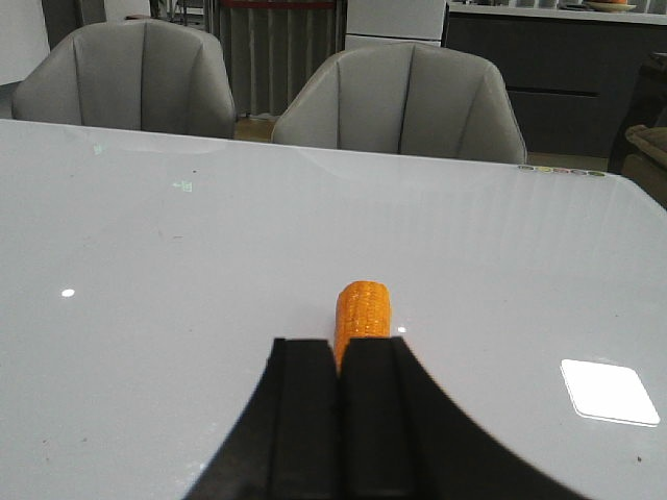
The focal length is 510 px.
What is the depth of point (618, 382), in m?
0.393
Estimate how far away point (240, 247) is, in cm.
55.7
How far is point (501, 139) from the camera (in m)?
0.934
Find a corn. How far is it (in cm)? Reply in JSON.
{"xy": [362, 306], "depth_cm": 38.5}
